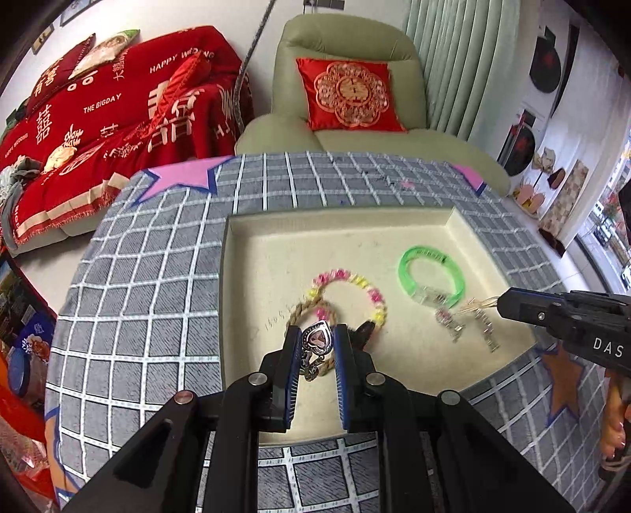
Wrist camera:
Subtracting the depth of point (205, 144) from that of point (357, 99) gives 13.8 cm.
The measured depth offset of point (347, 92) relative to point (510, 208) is 37.6 cm.
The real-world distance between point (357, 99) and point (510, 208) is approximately 70.8 cm.
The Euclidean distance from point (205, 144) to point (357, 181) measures 56.5 cm.
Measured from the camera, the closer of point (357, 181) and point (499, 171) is point (357, 181).
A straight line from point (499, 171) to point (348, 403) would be 99.9 cm long.
